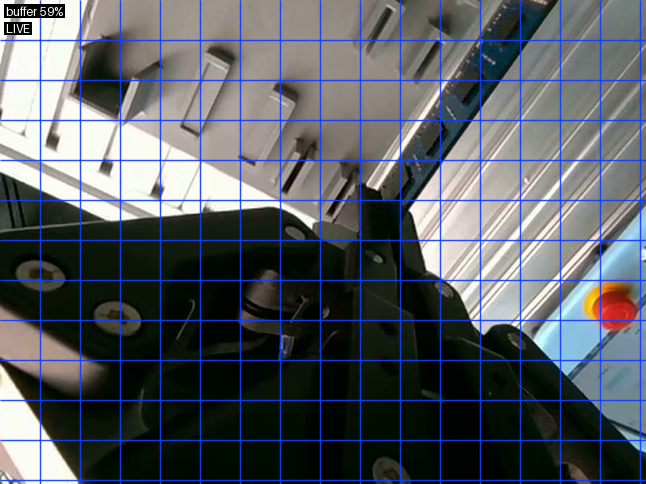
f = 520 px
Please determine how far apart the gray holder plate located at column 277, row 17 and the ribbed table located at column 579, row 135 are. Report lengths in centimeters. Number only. 22.4
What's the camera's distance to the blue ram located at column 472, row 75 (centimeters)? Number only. 15.2
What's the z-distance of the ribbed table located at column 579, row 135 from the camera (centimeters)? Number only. 36.9
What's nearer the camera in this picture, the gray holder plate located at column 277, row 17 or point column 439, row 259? gray holder plate located at column 277, row 17
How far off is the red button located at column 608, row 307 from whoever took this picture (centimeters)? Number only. 37.6
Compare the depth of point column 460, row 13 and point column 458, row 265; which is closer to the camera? point column 460, row 13
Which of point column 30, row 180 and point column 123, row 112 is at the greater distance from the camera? point column 30, row 180
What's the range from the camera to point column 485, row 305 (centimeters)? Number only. 44.2
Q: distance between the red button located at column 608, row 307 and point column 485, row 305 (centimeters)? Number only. 9.7
